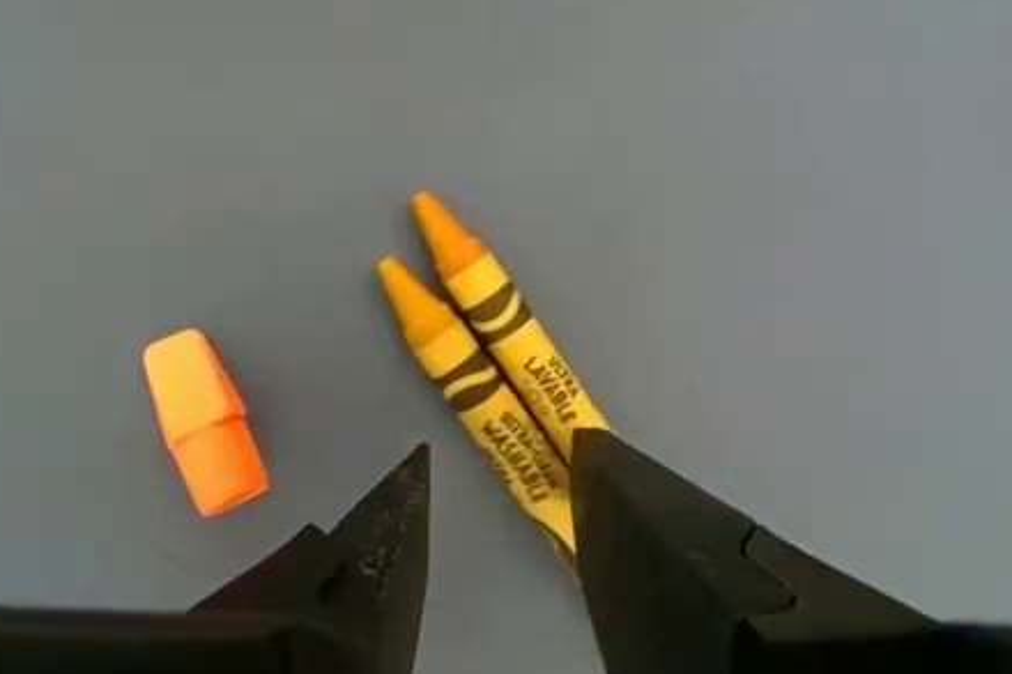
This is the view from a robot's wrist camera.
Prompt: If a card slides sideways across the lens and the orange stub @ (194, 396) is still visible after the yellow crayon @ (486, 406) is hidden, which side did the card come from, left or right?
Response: Right.

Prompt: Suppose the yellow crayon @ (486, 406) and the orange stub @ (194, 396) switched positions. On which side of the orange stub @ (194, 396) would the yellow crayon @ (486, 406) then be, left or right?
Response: Left.

